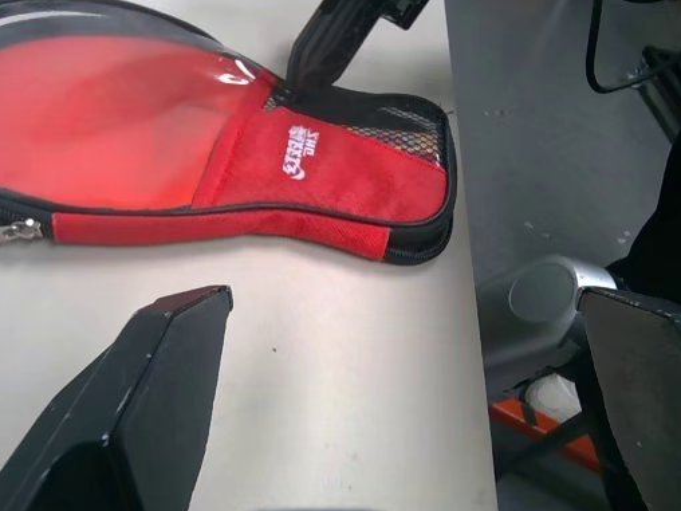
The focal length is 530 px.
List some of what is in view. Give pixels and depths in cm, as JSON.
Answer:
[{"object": "table tennis paddle", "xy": [82, 117], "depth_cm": 25.9}]

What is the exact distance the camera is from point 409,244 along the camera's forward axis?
249 mm

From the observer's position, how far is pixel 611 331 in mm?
90

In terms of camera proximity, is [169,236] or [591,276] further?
[591,276]

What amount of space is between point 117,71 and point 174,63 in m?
0.030

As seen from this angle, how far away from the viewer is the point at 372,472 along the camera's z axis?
195 millimetres

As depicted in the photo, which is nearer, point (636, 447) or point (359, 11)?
point (636, 447)

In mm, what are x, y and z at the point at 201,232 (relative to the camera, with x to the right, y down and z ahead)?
(-61, -10, 237)

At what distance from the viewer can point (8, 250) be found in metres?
0.223

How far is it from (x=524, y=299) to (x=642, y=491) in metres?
0.316

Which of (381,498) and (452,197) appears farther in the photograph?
(452,197)

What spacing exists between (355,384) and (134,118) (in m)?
0.171

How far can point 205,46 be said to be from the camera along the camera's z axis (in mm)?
296

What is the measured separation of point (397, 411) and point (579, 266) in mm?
236

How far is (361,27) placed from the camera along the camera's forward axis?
0.275 meters

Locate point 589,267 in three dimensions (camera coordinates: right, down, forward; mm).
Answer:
(189, 9, 388)

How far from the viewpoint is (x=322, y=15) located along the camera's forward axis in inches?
10.89

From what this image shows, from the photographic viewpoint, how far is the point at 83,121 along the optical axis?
25.8cm
